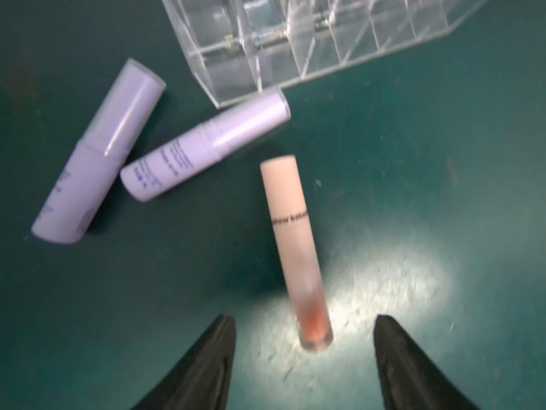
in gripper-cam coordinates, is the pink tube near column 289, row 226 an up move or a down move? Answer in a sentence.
It's up.
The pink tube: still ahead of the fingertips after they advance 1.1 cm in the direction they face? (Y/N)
Y
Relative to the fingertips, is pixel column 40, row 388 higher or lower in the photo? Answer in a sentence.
In the photo, pixel column 40, row 388 appears lower than the fingertips.
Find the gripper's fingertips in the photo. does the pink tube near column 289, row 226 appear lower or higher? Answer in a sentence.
In the photo, the pink tube near column 289, row 226 appears higher than the gripper's fingertips.
